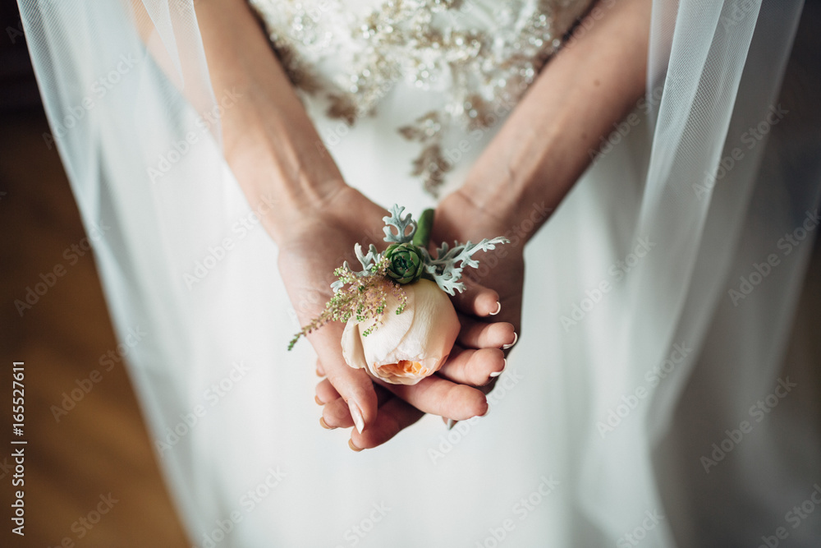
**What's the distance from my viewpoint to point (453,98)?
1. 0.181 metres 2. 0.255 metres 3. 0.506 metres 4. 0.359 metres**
3

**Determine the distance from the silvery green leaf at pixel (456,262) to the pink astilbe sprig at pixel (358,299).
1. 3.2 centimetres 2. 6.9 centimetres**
2

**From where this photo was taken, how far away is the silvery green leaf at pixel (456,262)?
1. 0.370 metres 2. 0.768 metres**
1

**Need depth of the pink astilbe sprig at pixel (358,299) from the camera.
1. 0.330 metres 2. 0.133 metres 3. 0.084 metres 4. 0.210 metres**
1

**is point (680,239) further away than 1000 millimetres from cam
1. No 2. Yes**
1

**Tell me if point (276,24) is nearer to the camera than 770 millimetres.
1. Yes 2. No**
1

